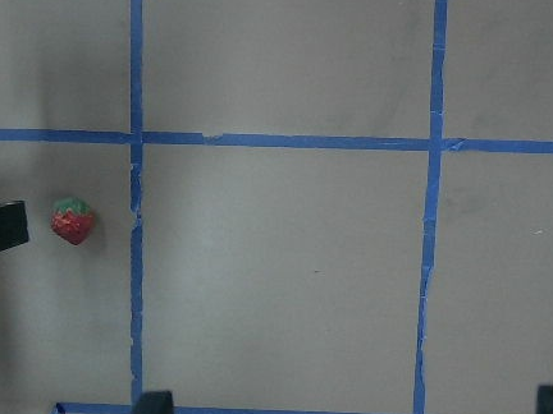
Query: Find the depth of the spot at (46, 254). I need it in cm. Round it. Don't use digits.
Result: fifty-one centimetres
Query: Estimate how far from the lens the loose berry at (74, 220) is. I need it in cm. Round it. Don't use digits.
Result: forty-seven centimetres
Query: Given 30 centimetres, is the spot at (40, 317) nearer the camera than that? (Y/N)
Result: N
